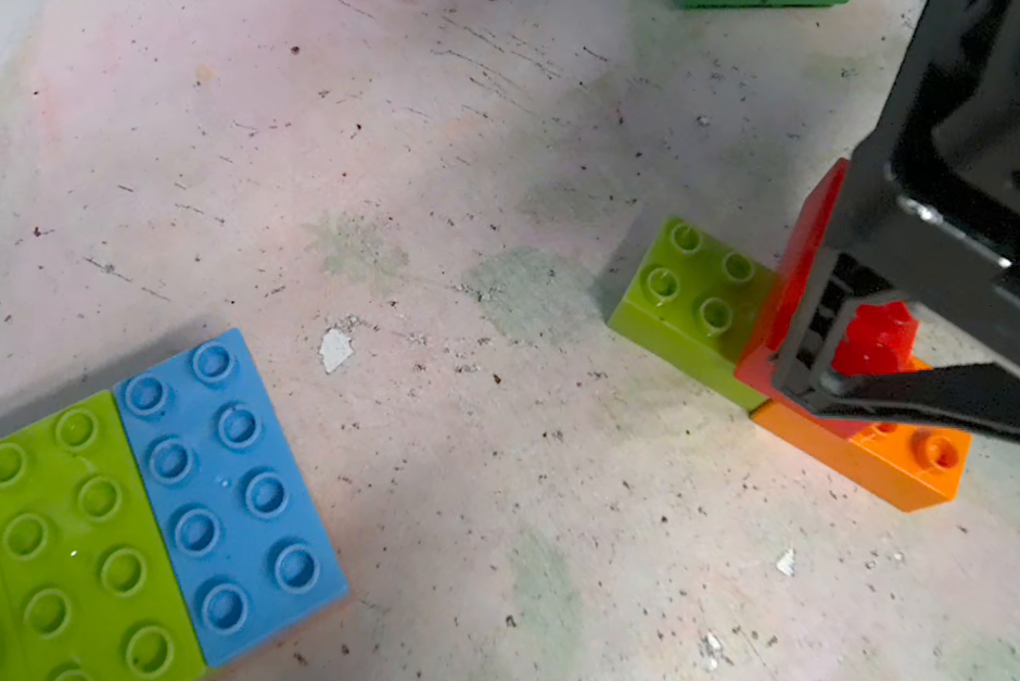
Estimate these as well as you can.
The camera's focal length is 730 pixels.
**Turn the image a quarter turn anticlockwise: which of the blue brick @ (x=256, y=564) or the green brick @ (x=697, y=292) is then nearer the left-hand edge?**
the green brick

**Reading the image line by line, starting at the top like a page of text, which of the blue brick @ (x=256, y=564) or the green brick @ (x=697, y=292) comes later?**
the blue brick

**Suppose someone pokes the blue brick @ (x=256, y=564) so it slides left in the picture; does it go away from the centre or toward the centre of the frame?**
away from the centre

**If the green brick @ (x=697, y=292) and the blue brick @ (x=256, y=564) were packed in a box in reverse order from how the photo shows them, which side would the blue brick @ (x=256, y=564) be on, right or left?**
right

